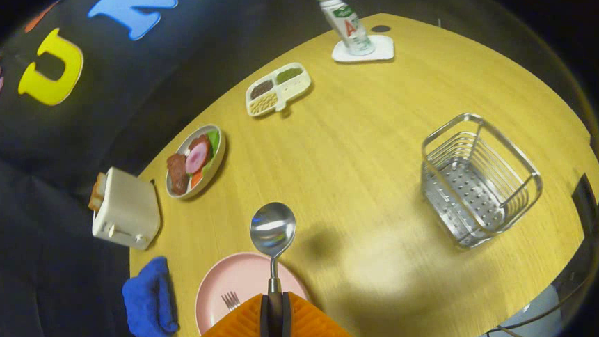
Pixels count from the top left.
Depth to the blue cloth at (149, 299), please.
10 inches
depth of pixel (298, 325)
3 inches
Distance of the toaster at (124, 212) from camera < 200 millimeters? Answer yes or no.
no
